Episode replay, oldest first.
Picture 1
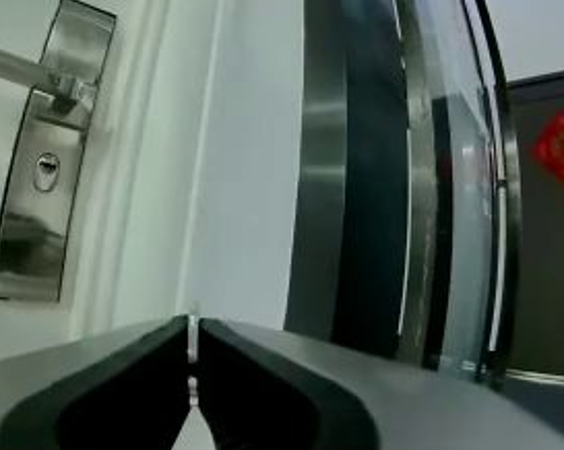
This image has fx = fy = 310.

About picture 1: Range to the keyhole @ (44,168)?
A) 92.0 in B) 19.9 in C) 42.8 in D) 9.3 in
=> D
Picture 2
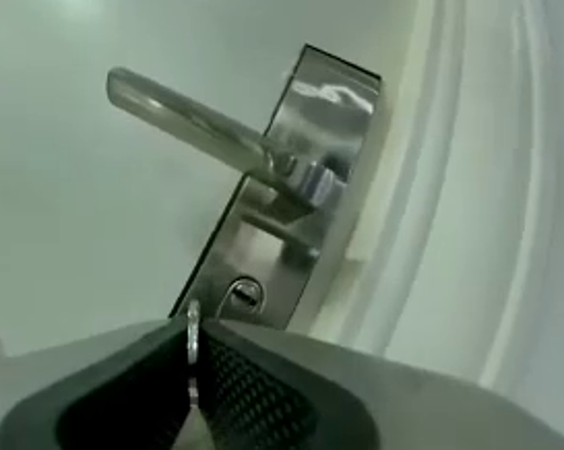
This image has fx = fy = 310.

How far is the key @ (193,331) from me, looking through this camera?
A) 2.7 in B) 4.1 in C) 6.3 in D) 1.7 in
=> B
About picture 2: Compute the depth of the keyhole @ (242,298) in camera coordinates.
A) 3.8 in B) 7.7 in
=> B
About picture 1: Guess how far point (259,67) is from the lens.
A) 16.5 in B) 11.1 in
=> A
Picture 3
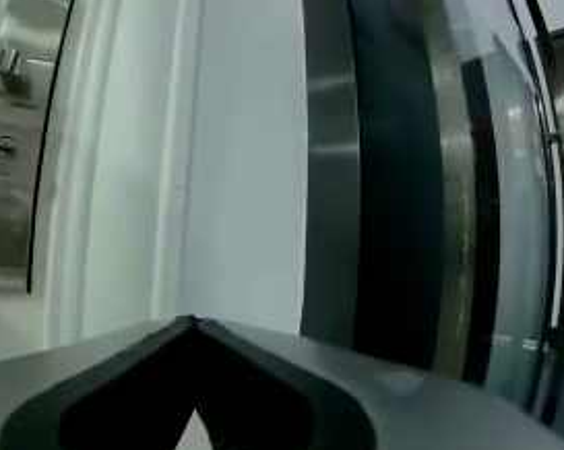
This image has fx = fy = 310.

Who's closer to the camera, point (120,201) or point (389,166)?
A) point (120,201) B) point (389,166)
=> A
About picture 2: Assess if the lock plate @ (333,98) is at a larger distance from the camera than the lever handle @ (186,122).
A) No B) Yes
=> B
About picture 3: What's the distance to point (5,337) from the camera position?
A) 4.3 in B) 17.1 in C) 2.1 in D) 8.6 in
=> D
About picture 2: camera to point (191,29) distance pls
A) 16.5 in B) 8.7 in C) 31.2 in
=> B
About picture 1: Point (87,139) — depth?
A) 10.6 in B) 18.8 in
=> A
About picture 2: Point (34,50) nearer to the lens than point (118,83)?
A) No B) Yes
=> A
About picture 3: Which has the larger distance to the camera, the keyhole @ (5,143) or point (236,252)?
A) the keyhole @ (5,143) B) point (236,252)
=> B
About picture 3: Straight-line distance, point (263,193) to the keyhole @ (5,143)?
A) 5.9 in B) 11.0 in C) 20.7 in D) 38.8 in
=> B
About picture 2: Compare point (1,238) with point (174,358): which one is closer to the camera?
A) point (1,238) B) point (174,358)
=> B
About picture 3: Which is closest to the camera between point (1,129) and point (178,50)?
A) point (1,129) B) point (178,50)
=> A
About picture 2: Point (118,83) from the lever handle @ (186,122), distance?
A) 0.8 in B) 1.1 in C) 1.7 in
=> C
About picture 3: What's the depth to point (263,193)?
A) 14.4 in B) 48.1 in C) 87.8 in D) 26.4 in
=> A
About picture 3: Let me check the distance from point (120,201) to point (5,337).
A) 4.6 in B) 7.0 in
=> B
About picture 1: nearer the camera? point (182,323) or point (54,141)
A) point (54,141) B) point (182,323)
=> B
